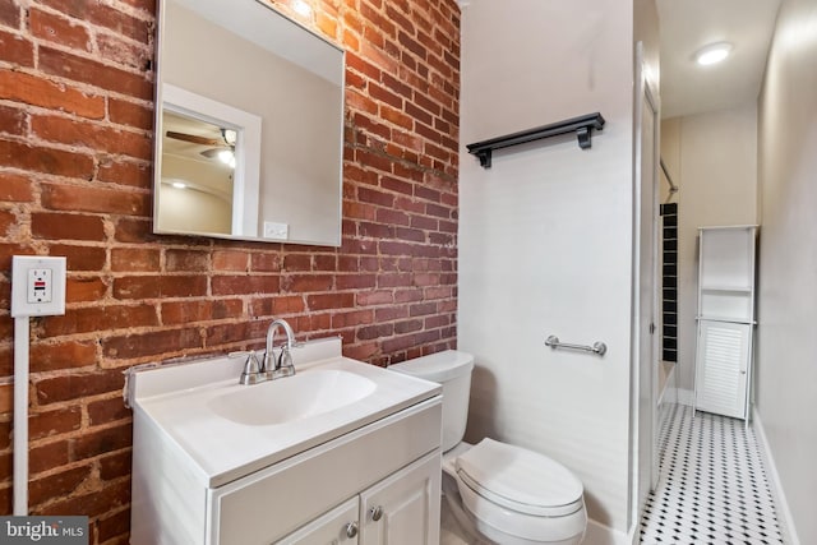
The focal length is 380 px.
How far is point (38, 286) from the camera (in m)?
0.807
